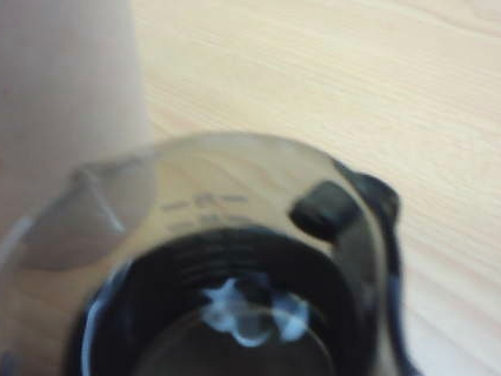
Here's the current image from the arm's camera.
To be in line with the beige paper cup at pixel [2, 55], the fingertips should slide 1.7 in to the left.
The approach-axis offset between the TCP and the beige paper cup at pixel [2, 55] is 1.6 in.
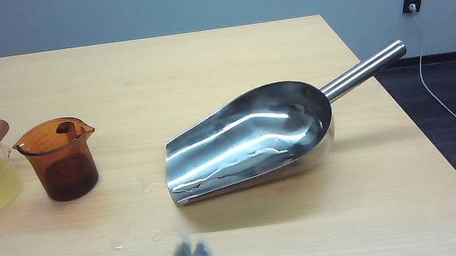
To be in line with the steel scoop at pixel [262, 133], the fingertips should slide 1.6 in to the right.
The approach-axis offset between the TCP and the steel scoop at pixel [262, 133] is 9.2 in.
